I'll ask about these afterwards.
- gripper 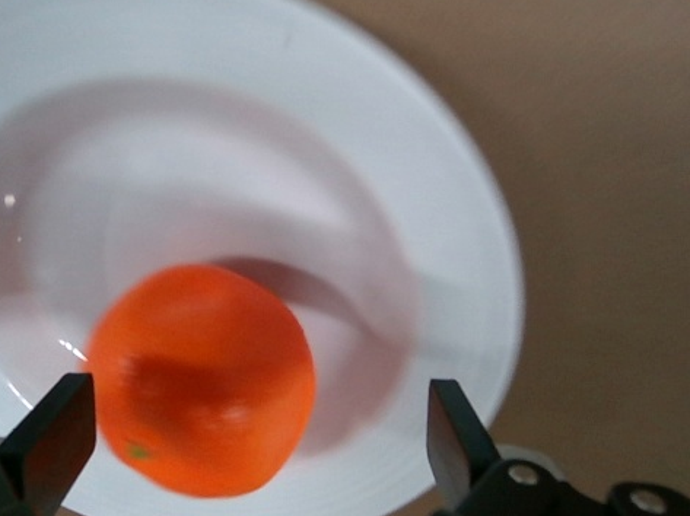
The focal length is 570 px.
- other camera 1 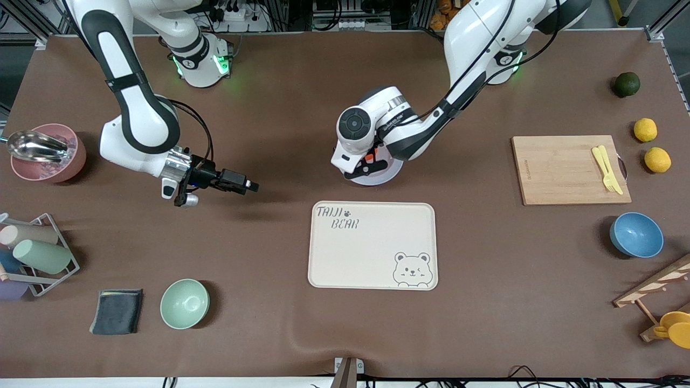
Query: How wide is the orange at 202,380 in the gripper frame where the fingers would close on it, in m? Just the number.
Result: 0.070
